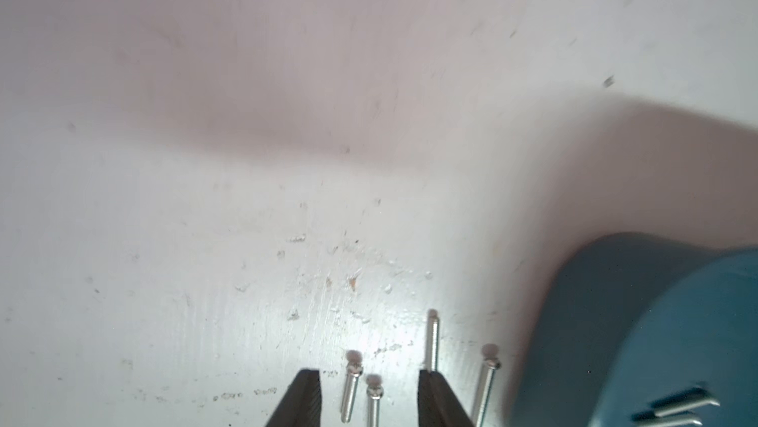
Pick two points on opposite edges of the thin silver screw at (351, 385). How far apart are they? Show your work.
Actual size: about 3.4 cm
Endpoints: (346, 423), (355, 362)
Apparent size = sqrt((355 - 346)^2 + (423 - 362)^2) = 62 px
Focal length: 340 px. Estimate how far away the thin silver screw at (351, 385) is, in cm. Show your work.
Distance from the camera = focal length * actual size / apparent size = 340 * 3.4 / 62 = 18.6 cm
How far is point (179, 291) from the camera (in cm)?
17.3
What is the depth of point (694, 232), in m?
0.183
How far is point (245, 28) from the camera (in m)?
0.156
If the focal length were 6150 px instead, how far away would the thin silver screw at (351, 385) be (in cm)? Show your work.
Distance from the camera = focal length * actual size / apparent size = 6150 * 3.4 / 62 = 337.3 cm
